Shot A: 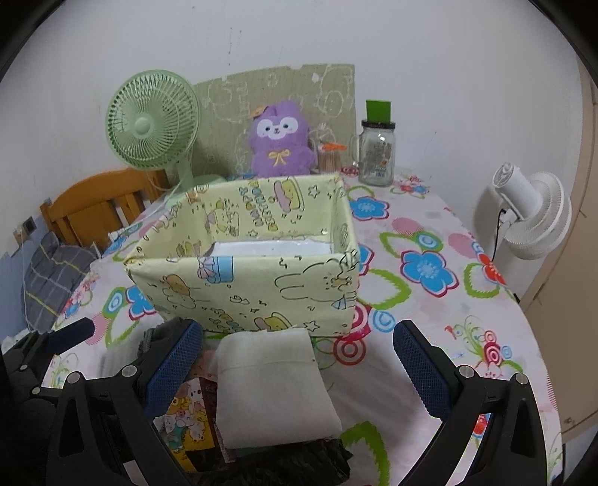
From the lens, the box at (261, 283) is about 16 cm away.
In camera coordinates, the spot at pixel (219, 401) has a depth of 12 cm.
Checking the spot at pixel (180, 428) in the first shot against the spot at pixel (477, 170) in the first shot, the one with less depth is the spot at pixel (180, 428) in the first shot.
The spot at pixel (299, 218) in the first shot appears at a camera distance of 29 cm.
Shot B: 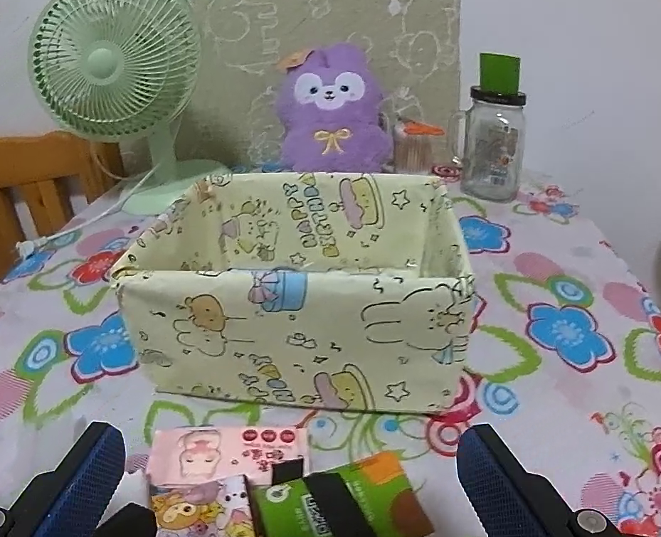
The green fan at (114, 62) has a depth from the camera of 40 cm.
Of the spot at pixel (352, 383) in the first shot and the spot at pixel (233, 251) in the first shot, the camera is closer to the spot at pixel (352, 383) in the first shot.
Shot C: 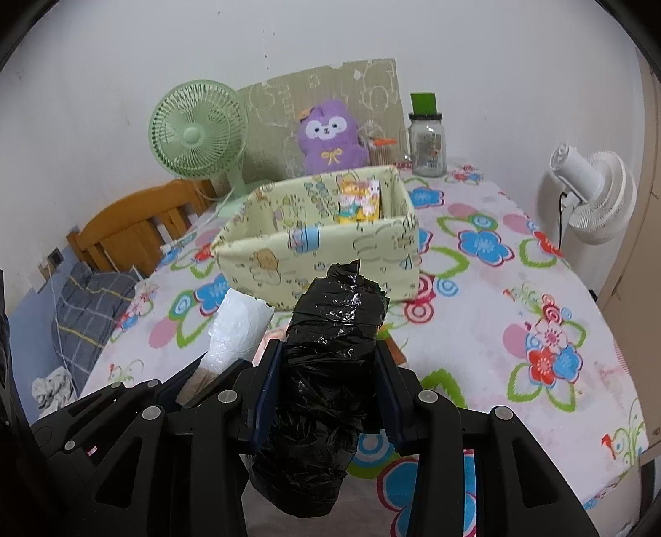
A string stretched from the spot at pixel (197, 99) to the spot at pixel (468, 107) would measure 62 cm.
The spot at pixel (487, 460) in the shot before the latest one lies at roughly 9 cm from the camera.
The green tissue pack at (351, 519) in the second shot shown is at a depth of 17 cm.
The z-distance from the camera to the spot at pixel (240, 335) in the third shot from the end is 16 cm.
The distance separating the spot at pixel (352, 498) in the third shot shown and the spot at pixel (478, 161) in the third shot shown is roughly 76 cm.
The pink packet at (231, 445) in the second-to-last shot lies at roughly 23 cm from the camera.
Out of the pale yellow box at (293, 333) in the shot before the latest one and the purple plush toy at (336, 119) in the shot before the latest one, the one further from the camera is the purple plush toy.
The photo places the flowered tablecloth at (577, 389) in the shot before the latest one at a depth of 26 cm.
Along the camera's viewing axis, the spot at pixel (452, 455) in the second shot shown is 23 cm out.
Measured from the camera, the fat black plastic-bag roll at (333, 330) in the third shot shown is 11 cm away.
